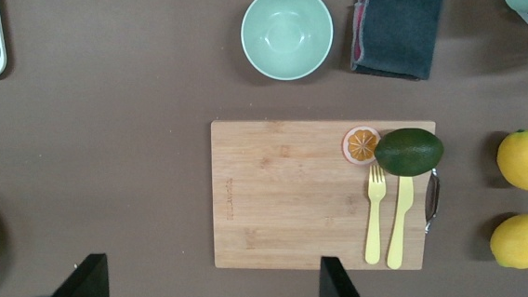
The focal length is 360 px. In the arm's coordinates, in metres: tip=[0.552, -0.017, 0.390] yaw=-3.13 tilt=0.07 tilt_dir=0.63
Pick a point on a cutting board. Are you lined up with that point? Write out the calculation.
Cutting board: pixel (291, 202)
Where the gripper would land: (246, 133)
Error right in the picture ≈ 0.068 m
Error up in the picture ≈ -0.108 m
Picture right, in the arm's axes = (cos(yaw), sin(yaw)) = (cos(-3.13), sin(-3.13)) = (-1.000, -0.012)
Picture up, in the arm's axes = (-sin(yaw), cos(yaw)) = (0.012, -1.000)
Move = error right * picture right + error up * picture up = 0.068 * (-1.000, -0.012) + (-0.108) * (0.012, -1.000) = (-0.069, 0.107) m
Goal = tip + move = (0.552, -0.017) + (-0.069, 0.107) = (0.483, 0.090) m
Distance to move = sqrt((-0.069)^2 + 0.107^2) = 0.127 m
Lined up (within 0.02 m)? 0.127 >= 0.02, so no
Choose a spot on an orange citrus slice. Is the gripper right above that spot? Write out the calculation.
Orange citrus slice: pixel (360, 141)
Where the gripper would land: (246, 133)
Error right in the picture ≈ 0.167 m
Error up in the picture ≈ -0.013 m
Picture right, in the arm's axes = (cos(yaw), sin(yaw)) = (cos(-3.13), sin(-3.13)) = (-1.000, -0.012)
Picture up, in the arm's axes = (-sin(yaw), cos(yaw)) = (0.012, -1.000)
Move = error right * picture right + error up * picture up = 0.167 * (-1.000, -0.012) + (-0.013) * (0.012, -1.000) = (-0.167, 0.011) m
Goal = tip + move = (0.552, -0.017) + (-0.167, 0.011) = (0.385, -0.006) m
Distance to move = sqrt((-0.167)^2 + 0.011^2) = 0.167 m
Lined up (within 0.02 m)? 0.167 >= 0.02, so no
